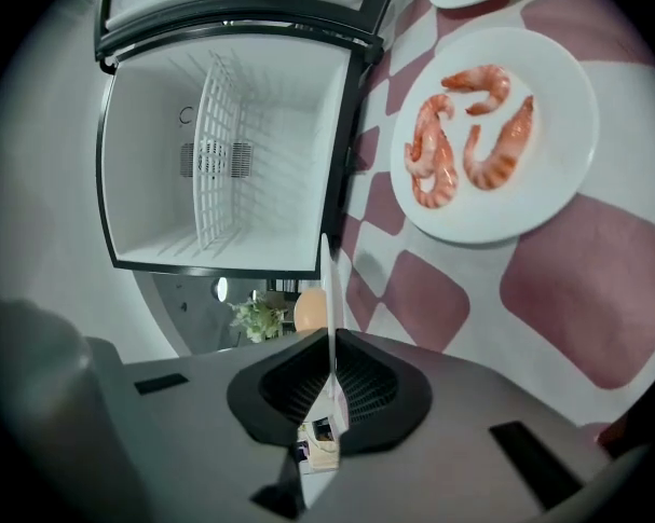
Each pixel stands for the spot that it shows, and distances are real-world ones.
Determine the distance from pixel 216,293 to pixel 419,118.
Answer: Straight line: 144.9 inches.
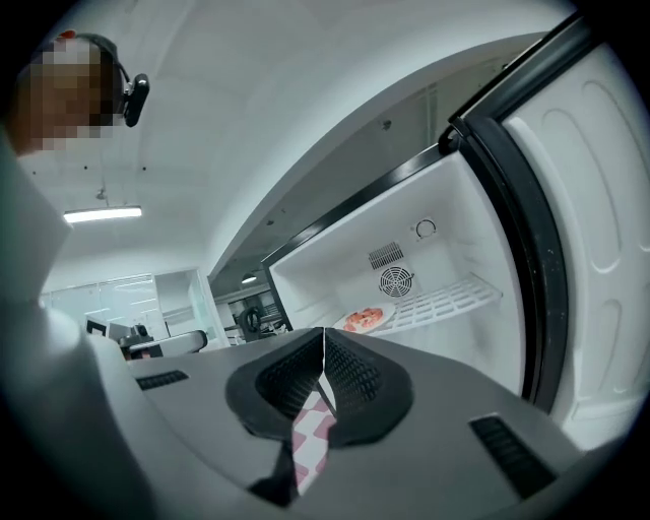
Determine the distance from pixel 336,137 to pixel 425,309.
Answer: Straight line: 53.6 inches.
